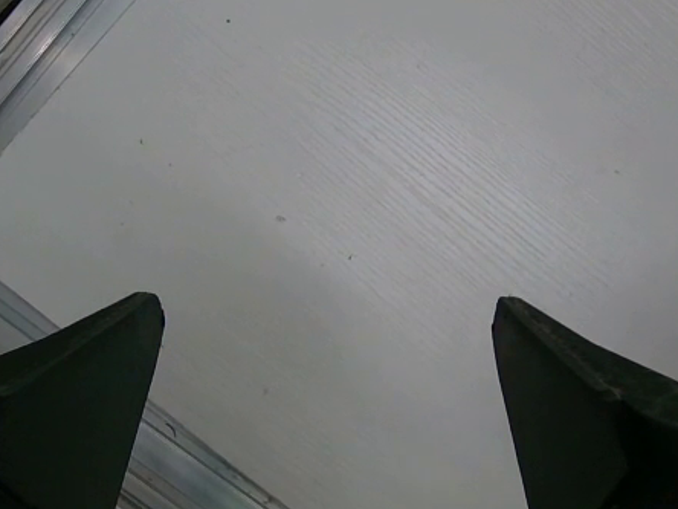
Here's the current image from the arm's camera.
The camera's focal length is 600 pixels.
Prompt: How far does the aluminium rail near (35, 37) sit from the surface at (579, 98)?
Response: 34.9 cm

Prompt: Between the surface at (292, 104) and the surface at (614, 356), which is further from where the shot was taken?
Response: The surface at (292, 104)

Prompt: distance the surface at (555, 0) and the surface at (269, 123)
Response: 20.1 cm

